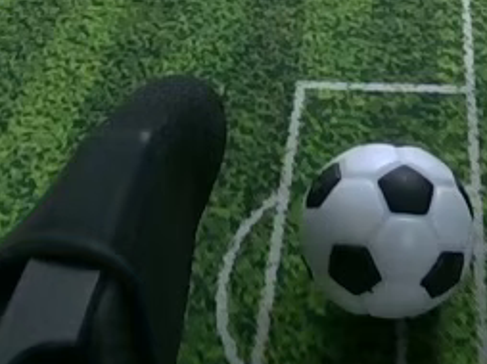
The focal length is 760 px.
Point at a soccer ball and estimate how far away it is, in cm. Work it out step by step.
Position in the image: (384, 232)
Opposite edges: (366, 315), (410, 146)
Apparent span = sqrt((410 - 366)^2 + (315 - 146)^2) = 175 px
Physical span: about 2.3 cm
Depth = focal length * physical span / apparent span = 760 * 2.3 / 175 = 10.0 cm
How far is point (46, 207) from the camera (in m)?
0.070
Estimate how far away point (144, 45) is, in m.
0.150
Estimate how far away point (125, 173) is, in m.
0.074
